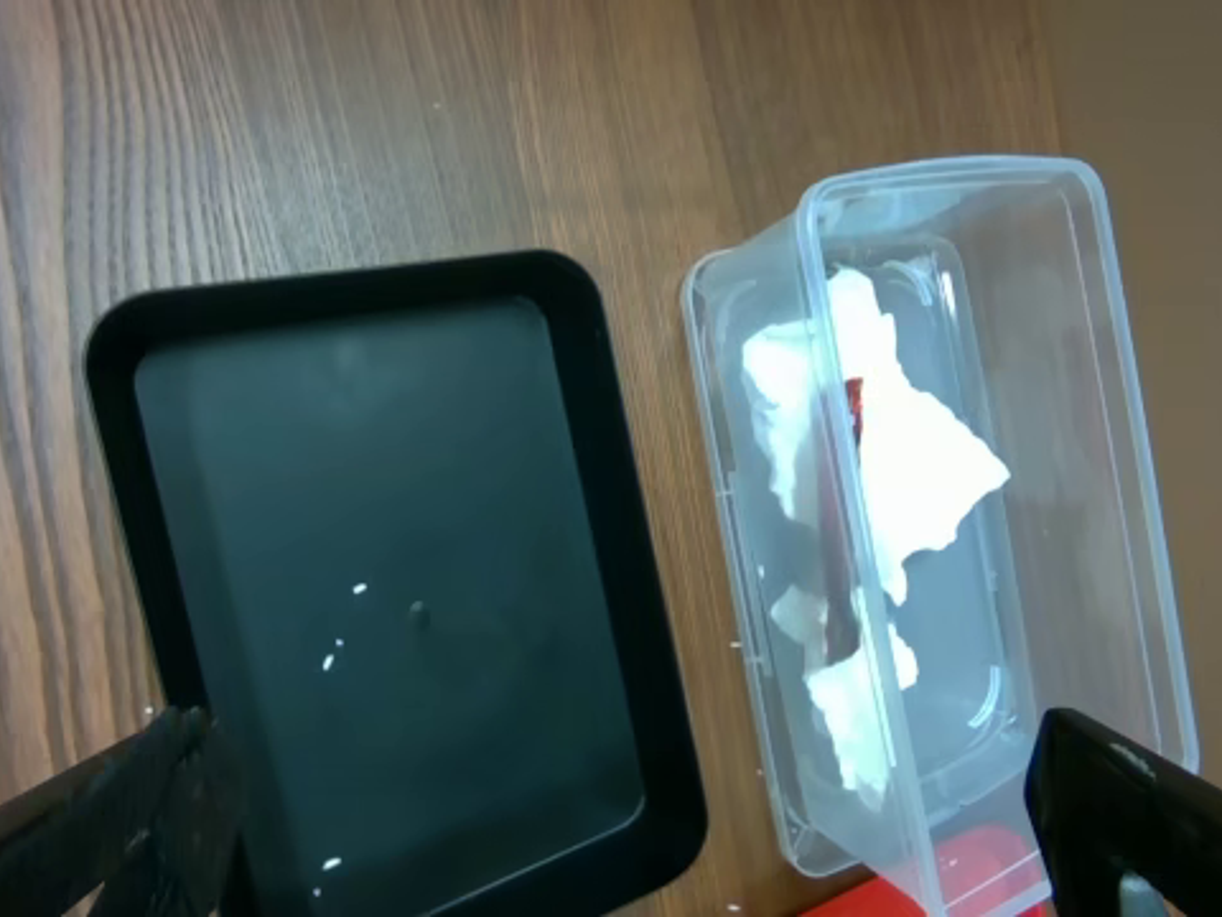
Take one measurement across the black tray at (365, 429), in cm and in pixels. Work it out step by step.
Actual span ≈ 19.9 cm
Opposite edges: (154, 649), (650, 545)
Apparent span = √((650 - 154)² + (649 - 545)²) = 507 px
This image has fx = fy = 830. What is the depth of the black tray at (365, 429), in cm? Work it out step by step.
Depth = focal length · actual span / apparent span = 830 · 19.9 / 507 = 32.6 cm
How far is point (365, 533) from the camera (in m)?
0.34
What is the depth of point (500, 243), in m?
0.37
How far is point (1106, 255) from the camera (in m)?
0.40
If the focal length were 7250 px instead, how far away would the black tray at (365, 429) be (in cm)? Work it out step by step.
Depth = focal length · actual span / apparent span = 7250 · 19.9 / 507 = 284.6 cm
